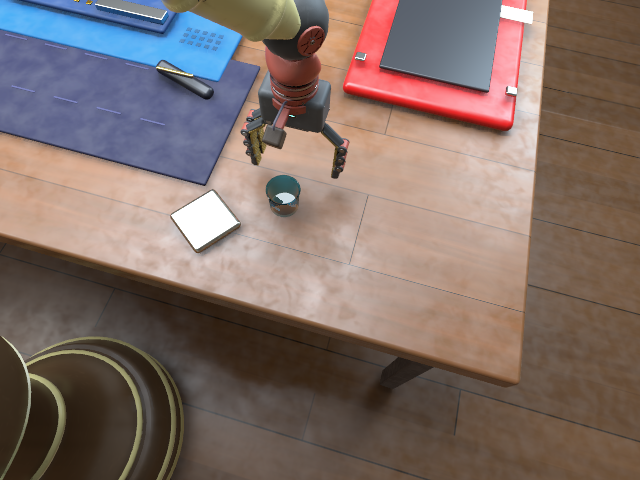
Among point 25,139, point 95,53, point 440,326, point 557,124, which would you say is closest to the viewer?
point 440,326

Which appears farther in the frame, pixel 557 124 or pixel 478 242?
pixel 557 124

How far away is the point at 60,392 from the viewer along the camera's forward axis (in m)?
0.930

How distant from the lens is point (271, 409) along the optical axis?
1.316 meters

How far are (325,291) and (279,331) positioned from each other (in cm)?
78.1

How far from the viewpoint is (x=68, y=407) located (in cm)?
94.3

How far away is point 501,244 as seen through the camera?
0.729 meters

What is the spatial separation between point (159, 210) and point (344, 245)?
0.325 m

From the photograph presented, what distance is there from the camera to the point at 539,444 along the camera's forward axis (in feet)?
4.265

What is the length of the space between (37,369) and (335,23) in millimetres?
1144

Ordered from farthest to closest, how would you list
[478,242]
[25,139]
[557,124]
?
[557,124] → [25,139] → [478,242]

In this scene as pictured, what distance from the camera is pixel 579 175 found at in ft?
5.656

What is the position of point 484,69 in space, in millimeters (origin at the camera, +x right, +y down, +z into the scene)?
(327, -339, 846)

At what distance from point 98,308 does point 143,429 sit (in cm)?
51.0

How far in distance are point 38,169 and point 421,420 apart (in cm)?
120.4

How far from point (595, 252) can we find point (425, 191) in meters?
1.171

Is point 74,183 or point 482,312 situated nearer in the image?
point 482,312

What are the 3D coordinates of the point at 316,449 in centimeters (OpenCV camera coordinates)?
(-1.0, 62.8, 127.4)

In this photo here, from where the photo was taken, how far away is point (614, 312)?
148.5 centimetres

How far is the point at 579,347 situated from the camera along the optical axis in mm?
1429

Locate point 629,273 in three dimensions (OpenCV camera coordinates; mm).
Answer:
(1128, 122, 1549)

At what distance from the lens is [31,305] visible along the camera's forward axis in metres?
1.427

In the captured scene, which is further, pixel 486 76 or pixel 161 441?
pixel 161 441
